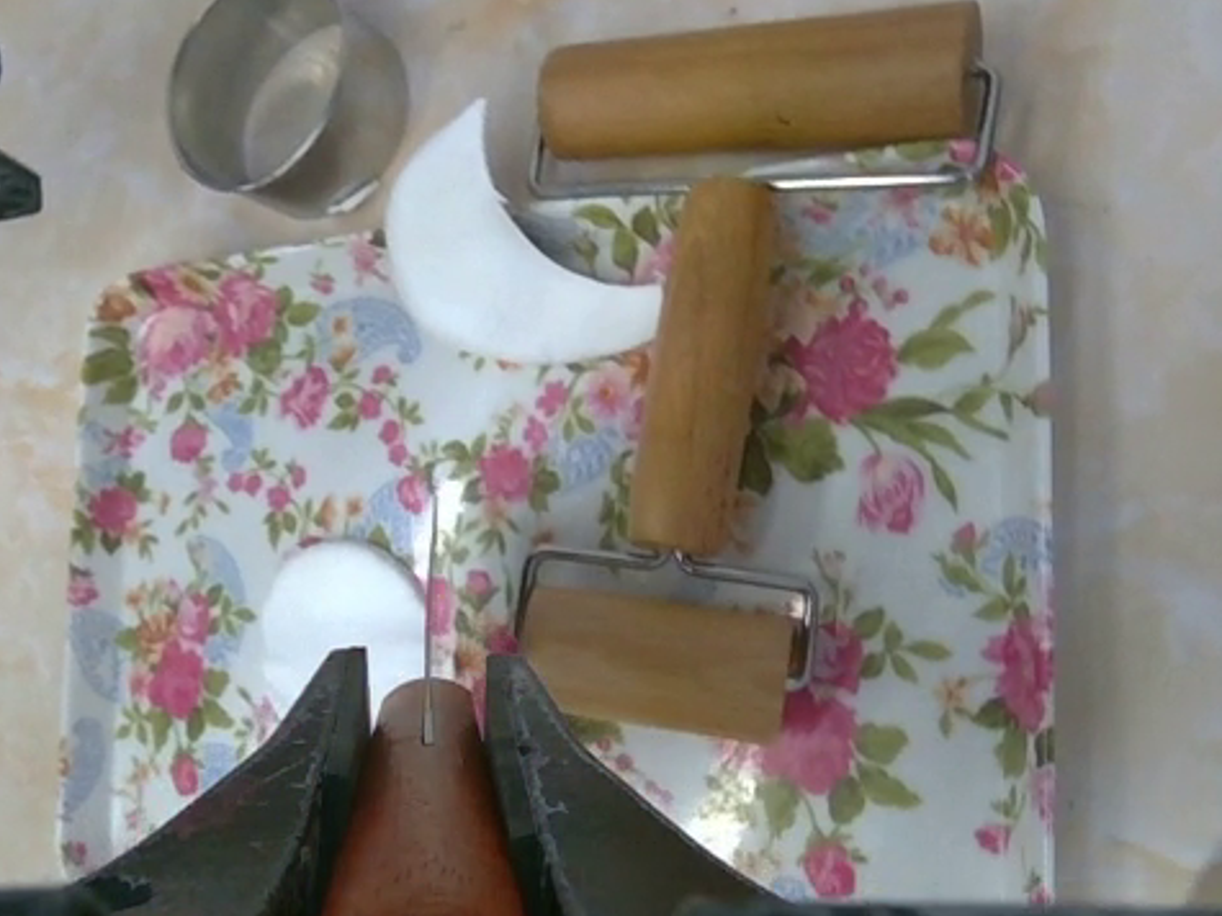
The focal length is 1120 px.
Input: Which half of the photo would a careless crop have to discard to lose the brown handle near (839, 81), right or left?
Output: right
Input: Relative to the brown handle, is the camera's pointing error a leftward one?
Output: yes
